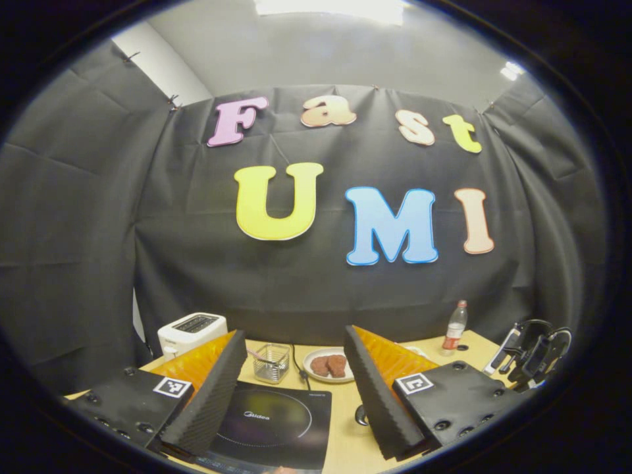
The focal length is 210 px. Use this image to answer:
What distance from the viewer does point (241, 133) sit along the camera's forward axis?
0.840 metres

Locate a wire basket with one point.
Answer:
(271, 361)

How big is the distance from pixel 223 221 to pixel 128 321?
68.4cm

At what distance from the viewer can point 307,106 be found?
0.861 m

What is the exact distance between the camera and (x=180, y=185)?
791 mm

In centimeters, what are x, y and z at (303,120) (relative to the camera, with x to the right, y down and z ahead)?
(-4.2, -62.2, 84.9)

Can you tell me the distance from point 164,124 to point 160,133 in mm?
96

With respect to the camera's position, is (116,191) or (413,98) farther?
(413,98)

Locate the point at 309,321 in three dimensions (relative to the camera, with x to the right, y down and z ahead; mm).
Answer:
(-16, 350, 713)

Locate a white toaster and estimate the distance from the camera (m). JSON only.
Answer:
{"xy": [191, 331], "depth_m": 0.432}

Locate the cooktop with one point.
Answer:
[269, 421]

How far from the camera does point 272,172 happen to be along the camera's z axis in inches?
31.05

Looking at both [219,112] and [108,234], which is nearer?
[108,234]

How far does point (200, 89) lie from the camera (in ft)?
5.163

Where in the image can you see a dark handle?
(360,415)

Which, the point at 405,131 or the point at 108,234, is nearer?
the point at 108,234

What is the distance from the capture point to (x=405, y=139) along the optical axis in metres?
0.826

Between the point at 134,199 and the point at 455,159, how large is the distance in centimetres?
157.1

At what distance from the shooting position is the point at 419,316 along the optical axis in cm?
68.9

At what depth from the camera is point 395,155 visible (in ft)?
2.668

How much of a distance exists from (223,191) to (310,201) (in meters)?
0.362
